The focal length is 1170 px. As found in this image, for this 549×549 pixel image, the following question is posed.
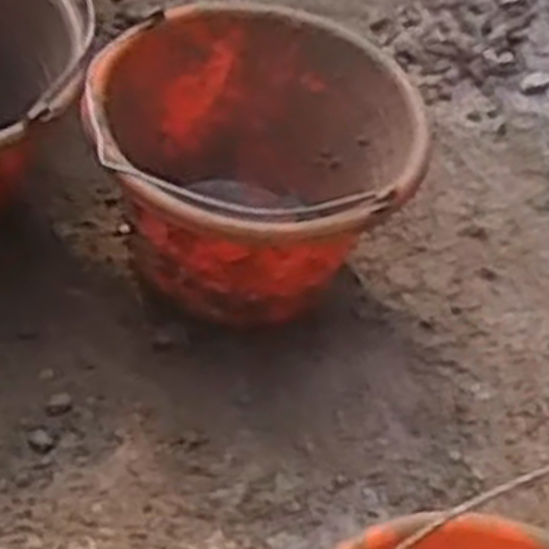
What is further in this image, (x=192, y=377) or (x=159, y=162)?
(x=159, y=162)

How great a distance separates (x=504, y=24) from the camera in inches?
46.32

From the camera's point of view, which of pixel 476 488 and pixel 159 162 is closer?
pixel 476 488

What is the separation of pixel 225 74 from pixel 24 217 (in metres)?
0.203

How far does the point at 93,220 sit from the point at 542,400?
39.3 cm

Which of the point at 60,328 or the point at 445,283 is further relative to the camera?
the point at 445,283

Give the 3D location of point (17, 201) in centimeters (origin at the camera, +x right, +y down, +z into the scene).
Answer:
(-21.5, -6.1, 97.3)

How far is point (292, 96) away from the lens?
96.7 centimetres

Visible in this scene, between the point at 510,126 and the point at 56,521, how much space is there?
22.50 inches

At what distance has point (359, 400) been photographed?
0.888m

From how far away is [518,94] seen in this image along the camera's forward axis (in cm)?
112.8

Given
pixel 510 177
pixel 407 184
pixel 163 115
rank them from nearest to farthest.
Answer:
1. pixel 407 184
2. pixel 163 115
3. pixel 510 177

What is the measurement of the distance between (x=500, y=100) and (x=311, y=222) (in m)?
0.412

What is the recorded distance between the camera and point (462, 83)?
3.703 feet

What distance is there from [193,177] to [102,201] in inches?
3.17

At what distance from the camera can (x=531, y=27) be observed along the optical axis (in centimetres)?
118.2

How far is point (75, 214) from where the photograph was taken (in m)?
0.986

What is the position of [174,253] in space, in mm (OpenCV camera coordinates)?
(-73, -15, 847)

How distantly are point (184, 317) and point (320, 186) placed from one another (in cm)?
16.9

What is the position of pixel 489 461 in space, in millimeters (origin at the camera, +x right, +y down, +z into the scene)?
(159, 139, 876)

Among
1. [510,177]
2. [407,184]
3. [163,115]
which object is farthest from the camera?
[510,177]

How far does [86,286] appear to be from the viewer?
0.920 meters

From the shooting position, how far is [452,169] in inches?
41.93
